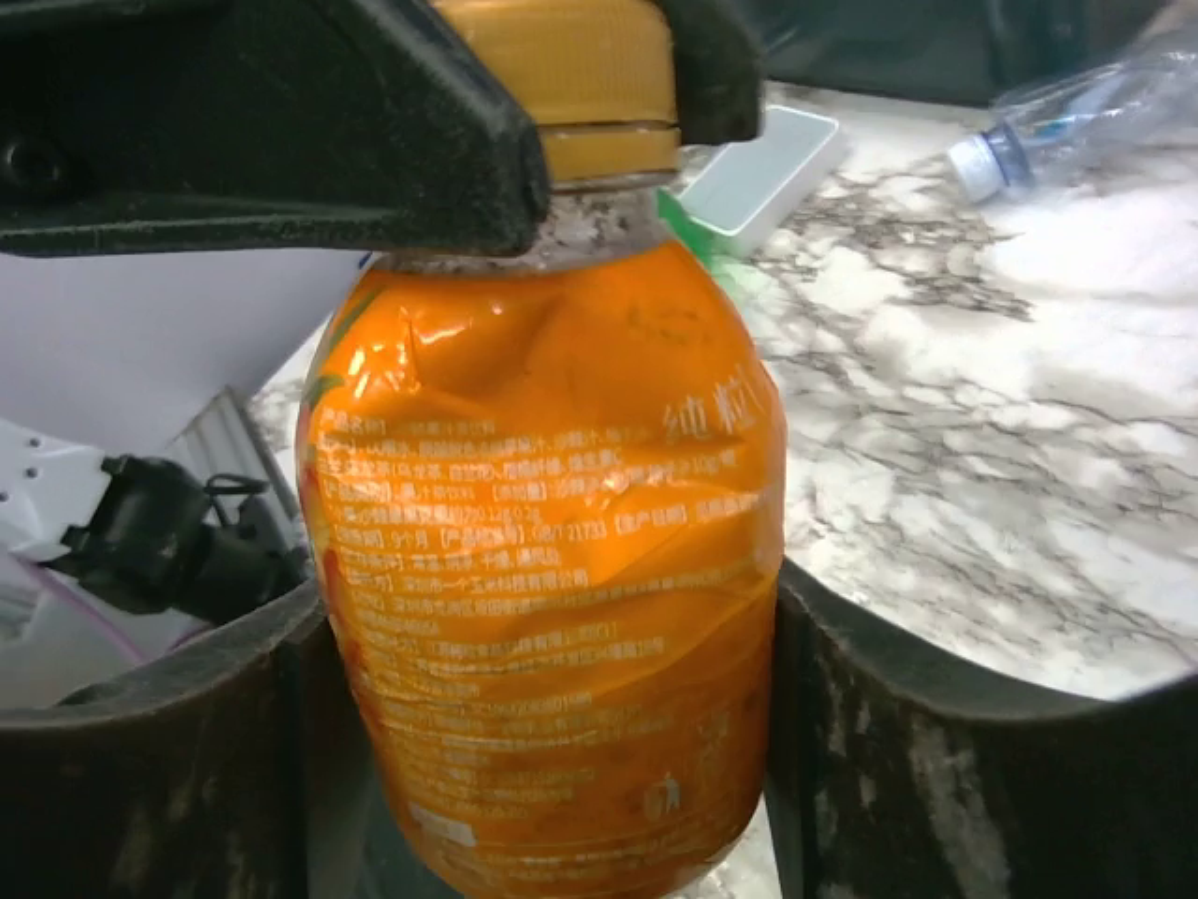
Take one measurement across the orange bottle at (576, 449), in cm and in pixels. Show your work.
Physical size ≈ 5.8 cm
Endpoints: (298, 449), (783, 449)
Apparent size = 783 − 298 = 485 px
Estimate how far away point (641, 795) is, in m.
0.092
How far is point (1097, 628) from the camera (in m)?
0.279
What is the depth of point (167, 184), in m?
0.084
